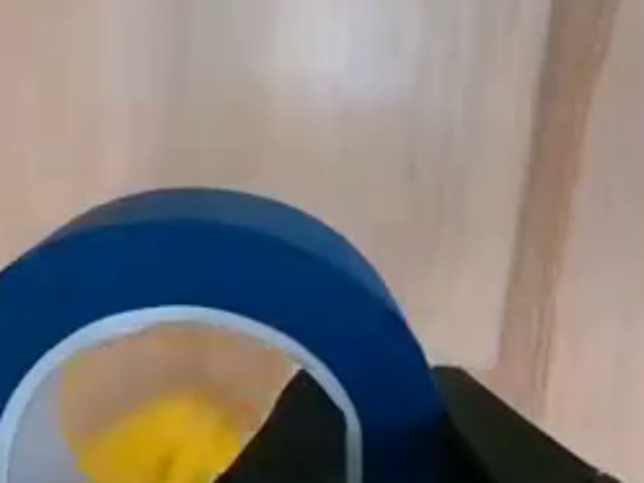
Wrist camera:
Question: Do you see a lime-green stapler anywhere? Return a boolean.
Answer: false

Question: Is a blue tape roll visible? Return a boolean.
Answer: true

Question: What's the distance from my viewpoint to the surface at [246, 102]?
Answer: 169 millimeters

